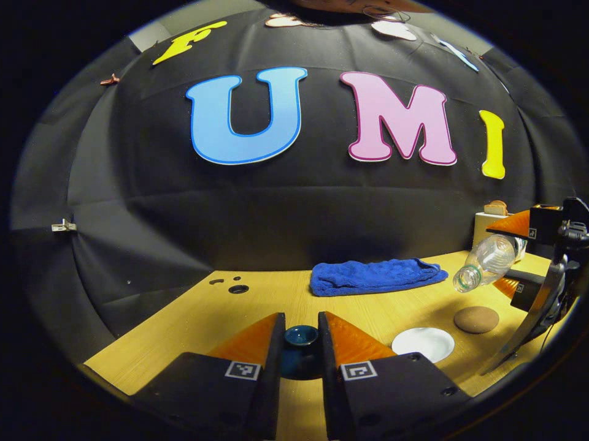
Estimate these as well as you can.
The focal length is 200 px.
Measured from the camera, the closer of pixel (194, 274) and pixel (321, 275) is pixel (321, 275).
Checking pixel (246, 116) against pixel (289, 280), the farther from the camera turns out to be pixel (289, 280).
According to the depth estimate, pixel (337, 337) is 9.6 cm from the camera.
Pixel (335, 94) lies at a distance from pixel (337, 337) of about 55.7 cm.
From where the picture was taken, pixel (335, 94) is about 40.7 cm away.
